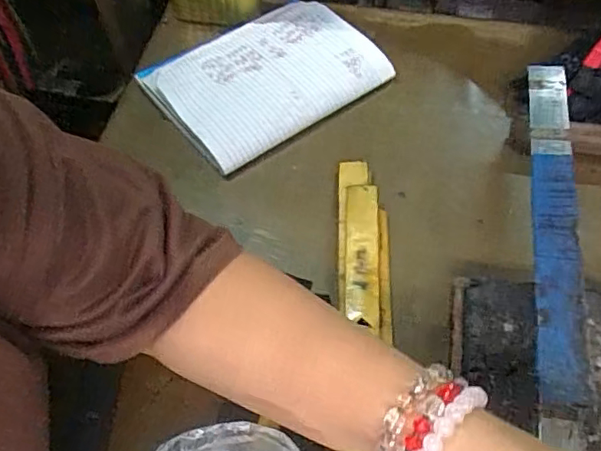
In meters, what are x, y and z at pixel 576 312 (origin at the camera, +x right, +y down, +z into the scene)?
(0.166, 0.052, 0.333)

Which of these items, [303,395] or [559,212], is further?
[559,212]

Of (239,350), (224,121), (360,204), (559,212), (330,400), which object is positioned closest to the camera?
(330,400)

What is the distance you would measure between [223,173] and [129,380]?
0.615 feet

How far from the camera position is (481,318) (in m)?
0.36

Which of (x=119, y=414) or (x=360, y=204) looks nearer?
(x=119, y=414)

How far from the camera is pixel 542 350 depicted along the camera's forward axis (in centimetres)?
32.4

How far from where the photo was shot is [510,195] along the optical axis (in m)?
0.47

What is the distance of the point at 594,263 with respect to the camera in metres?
0.43

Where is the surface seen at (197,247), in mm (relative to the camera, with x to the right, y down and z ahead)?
(-60, 13, 324)

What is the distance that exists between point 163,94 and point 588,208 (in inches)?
15.28

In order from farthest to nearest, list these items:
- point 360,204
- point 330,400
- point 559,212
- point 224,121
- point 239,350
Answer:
1. point 224,121
2. point 360,204
3. point 559,212
4. point 239,350
5. point 330,400

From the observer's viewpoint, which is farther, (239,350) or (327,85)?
(327,85)

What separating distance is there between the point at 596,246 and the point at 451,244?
11.4 centimetres

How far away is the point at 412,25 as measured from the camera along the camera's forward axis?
2.138ft

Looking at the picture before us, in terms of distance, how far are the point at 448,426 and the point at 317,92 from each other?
36.8 centimetres

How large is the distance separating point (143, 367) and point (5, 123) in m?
0.20

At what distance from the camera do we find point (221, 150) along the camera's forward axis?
19.56 inches

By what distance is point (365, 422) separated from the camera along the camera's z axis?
25.9 centimetres

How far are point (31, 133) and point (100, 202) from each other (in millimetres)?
48

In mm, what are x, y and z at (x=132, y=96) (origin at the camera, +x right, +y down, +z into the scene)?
(-173, -133, 575)

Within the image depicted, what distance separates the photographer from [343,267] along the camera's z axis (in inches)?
16.59

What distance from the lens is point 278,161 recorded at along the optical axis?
0.49m
